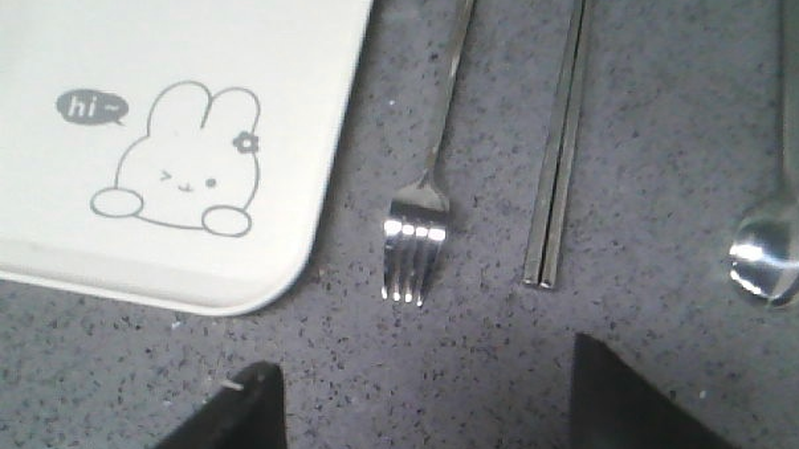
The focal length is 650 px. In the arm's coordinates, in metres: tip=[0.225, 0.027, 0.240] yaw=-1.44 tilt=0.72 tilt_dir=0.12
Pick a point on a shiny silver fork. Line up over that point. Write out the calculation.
Shiny silver fork: at (416, 221)
Where the gripper would land: (434, 440)
Error right in the image ≈ -0.006 m
Error up in the image ≈ 0.087 m
Image right, in the arm's axes = (cos(yaw), sin(yaw)) = (cos(-1.44), sin(-1.44)) = (0.130, -0.991)
Image up, in the arm's axes = (-sin(yaw), cos(yaw)) = (0.991, 0.130)
Move = error right * image right + error up * image up = -0.006 * (0.130, -0.991) + 0.087 * (0.991, 0.130) = (0.085, 0.017) m
Target = tip + move = (0.225, 0.027) + (0.085, 0.017) = (0.310, 0.044) m
Distance to move = sqrt(0.085^2 + 0.017^2) = 0.087 m
Lined up already (within 0.02 m)? 0.087 >= 0.02, so no
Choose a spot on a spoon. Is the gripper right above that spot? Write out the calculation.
Spoon: at (778, 241)
Where the gripper would land: (434, 440)
Error right in the image ≈ 0.145 m
Error up in the image ≈ 0.078 m
Image right, in the arm's axes = (cos(yaw), sin(yaw)) = (cos(-1.44), sin(-1.44)) = (0.130, -0.991)
Image up, in the arm's axes = (-sin(yaw), cos(yaw)) = (0.991, 0.130)
Move = error right * image right + error up * image up = 0.145 * (0.130, -0.991) + 0.078 * (0.991, 0.130) = (0.096, -0.134) m
Target = tip + move = (0.225, 0.027) + (0.096, -0.134) = (0.321, -0.107) m
Distance to move = sqrt(0.096^2 + (-0.134)^2) = 0.165 m
Lined up (within 0.02 m)? 0.165 >= 0.02, so no
